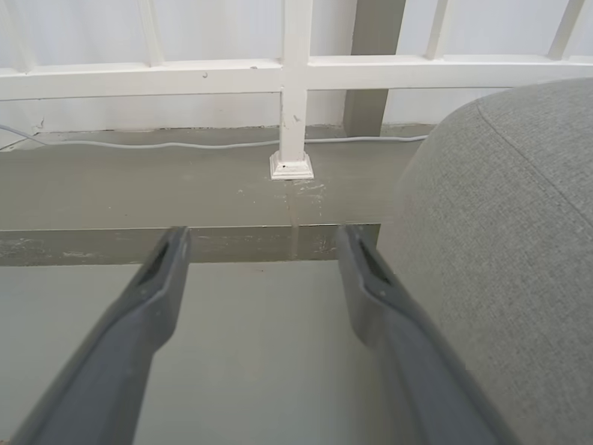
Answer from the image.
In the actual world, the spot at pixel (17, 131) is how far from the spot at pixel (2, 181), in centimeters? 21
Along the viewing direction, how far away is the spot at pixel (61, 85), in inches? 19
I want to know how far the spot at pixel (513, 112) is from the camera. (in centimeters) 25
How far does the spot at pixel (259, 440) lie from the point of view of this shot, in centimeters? 39
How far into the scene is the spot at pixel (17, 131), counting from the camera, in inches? 29
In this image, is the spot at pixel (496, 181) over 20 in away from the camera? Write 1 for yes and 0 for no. 0
